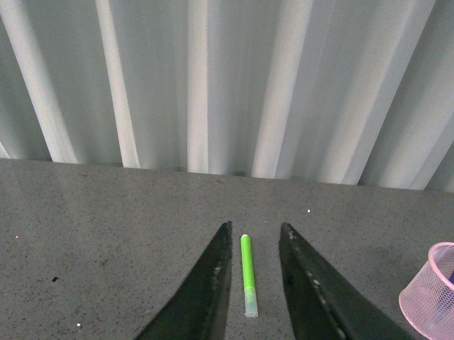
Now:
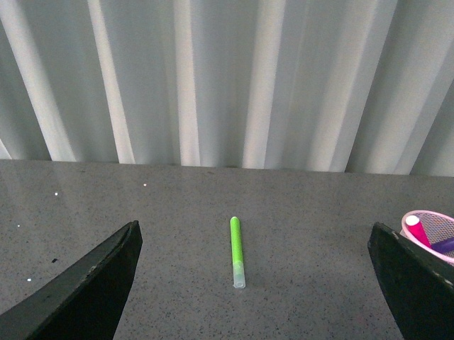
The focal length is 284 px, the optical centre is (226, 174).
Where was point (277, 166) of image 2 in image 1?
[288, 176]
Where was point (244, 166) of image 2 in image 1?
[253, 174]
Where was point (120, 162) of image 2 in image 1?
[124, 166]
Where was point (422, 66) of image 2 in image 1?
[451, 80]
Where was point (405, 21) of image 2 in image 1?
[437, 31]
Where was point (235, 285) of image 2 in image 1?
[246, 314]
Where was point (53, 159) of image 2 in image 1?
[54, 160]
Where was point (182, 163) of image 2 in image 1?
[189, 170]
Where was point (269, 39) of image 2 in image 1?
[290, 45]
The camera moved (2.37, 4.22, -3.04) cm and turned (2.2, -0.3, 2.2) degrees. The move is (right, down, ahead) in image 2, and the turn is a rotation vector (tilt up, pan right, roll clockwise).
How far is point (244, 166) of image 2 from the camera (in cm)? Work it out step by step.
Same point in image 1: (253, 174)
Lens distortion: small
Without the rotation = (253, 174) rotated by (-2.2, 0.3, -2.2) degrees = (255, 184)
Shift in y = 184 - 166 = 18 px
Pixels from centre = 184 - 174 = 10 px
Depth = (focal length * move down - pixels from centre * move ahead) / shift = (284 * 4.22 - 10 * (-3.04)) / 18 = (1198.48 - (-30.4)) / 18 = 1228.88 / 18 = 68.3 cm
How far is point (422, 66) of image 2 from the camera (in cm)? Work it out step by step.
Same point in image 1: (451, 80)
Lens distortion: small
Without the rotation = (451, 80) rotated by (-2.2, 0.3, -2.2) degrees = (447, 83)
Shift in x = 447 - 422 = 25 px
Pixels from centre = 447 - 226 = 221 px
Depth = (focal length * move right - pixels from centre * move ahead) / shift = (284 * 2.37 - 221 * (-3.04)) / 25 = (673.08 - (-671.84)) / 25 = 1344.92 / 25 = 53.8 cm
